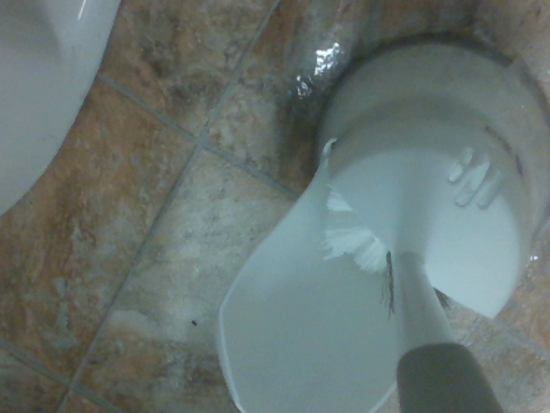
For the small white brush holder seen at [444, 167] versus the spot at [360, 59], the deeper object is the spot at [360, 59].
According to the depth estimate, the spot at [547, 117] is 18.5 inches from the camera.
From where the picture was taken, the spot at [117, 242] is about 21.8 inches away.
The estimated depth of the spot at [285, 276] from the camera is 16.0 inches.
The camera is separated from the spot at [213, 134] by 20.6 inches.
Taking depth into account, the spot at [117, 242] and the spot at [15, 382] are 5.1 inches apart.
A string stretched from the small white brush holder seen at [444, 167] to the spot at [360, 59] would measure 6.6 inches.
